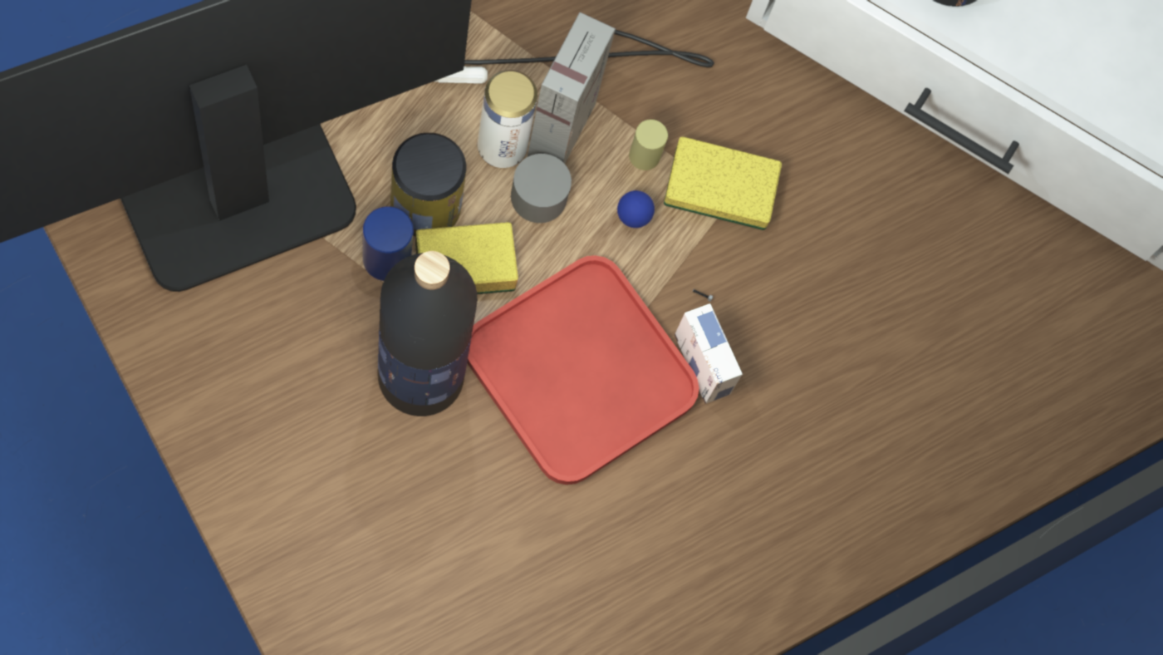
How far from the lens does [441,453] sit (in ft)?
6.56

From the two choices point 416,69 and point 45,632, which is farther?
point 45,632

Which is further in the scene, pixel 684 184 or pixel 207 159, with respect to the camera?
pixel 684 184

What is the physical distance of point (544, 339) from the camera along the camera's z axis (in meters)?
2.04

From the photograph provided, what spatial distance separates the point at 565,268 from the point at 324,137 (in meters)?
0.29

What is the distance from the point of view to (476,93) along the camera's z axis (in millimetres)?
2129

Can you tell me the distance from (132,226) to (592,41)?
506 millimetres

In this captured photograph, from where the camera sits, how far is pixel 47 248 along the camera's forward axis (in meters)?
2.66

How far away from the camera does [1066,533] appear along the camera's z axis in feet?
5.62

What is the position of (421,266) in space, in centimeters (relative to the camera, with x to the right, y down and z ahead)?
(-13.9, -5.3, 173.0)

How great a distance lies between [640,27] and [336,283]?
17.49 inches

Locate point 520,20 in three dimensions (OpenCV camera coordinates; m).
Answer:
(-0.066, -0.334, 2.165)

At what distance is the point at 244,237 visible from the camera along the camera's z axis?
203.8 centimetres

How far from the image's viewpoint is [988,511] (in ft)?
6.70

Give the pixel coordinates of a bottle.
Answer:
[425, 332]

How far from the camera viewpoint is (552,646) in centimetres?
194.8

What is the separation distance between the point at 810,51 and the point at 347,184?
1.709 feet
